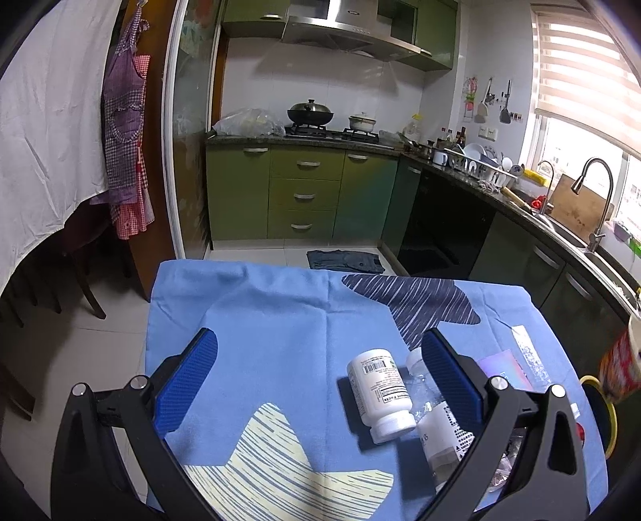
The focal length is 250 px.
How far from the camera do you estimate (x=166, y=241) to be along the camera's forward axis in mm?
1011

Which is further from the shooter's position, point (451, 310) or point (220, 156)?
point (220, 156)

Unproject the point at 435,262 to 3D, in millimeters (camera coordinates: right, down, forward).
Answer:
(672, -3, 1307)

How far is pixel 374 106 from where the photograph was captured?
1.82m

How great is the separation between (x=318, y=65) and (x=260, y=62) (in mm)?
476

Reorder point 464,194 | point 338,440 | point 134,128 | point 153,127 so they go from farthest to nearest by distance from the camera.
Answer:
point 464,194 → point 153,127 → point 134,128 → point 338,440

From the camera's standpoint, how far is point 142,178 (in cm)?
78.1

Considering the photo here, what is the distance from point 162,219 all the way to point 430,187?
142.9 cm

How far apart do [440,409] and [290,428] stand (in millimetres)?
133

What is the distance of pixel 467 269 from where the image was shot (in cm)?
105.7

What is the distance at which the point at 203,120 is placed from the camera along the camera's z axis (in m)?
1.26

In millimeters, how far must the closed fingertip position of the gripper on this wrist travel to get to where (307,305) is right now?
187

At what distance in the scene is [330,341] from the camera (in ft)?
0.92

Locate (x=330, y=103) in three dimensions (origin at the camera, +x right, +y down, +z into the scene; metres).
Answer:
(0.097, -1.333, 1.750)

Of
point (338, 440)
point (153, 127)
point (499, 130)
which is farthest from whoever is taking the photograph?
point (499, 130)

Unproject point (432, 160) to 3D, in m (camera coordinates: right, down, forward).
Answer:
(0.752, -0.673, 1.400)

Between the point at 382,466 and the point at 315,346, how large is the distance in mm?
155

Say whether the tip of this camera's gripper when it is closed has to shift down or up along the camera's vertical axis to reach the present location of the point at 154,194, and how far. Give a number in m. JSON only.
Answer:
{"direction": "up", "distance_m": 0.330}

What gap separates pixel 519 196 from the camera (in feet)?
3.56

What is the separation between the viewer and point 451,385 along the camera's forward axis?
0.08m

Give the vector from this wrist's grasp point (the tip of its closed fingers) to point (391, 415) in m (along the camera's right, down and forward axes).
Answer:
(0.061, 0.092, 0.040)

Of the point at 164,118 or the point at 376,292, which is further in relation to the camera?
the point at 164,118

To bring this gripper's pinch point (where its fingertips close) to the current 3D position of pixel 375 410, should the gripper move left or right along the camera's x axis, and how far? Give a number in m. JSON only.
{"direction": "right", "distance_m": 0.048}

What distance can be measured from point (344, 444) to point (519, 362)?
28.7 centimetres

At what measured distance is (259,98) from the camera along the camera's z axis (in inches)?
63.78

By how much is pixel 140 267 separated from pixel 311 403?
1.29m

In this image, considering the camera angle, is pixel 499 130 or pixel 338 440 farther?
pixel 499 130
